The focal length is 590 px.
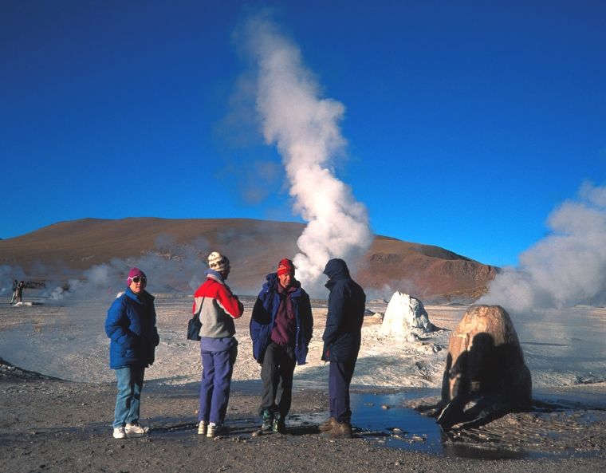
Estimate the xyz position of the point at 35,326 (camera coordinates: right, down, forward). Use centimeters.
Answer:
(-1000, 337, 2214)

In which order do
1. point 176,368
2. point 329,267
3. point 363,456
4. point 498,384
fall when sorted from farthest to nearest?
point 176,368 > point 498,384 > point 329,267 > point 363,456

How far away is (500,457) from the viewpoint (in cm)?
541

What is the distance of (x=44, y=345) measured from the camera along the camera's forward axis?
1591 cm

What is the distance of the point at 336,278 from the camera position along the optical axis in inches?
244

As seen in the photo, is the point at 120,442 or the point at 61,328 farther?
the point at 61,328

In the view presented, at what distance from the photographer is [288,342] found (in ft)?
19.8

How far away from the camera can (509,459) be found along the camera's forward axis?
5.33 meters

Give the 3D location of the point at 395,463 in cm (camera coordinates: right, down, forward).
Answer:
(79, 195, 509)

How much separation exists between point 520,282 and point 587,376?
36.0 m

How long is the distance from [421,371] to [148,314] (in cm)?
792

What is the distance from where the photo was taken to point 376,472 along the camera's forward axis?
4.80m

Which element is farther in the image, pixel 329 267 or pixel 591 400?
pixel 591 400

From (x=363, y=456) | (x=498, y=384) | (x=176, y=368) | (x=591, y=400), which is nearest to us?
(x=363, y=456)

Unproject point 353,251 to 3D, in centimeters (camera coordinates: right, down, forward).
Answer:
(503, 150, 5878)

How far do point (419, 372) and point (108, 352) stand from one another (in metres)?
7.63

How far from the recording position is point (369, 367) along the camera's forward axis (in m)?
12.9

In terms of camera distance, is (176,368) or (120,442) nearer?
(120,442)

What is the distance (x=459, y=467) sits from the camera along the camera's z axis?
5.01 m

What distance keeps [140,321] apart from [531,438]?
13.6 ft

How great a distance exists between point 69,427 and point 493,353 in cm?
507

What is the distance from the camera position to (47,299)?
46.2 m

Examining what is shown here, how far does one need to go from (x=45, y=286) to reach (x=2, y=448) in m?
60.8
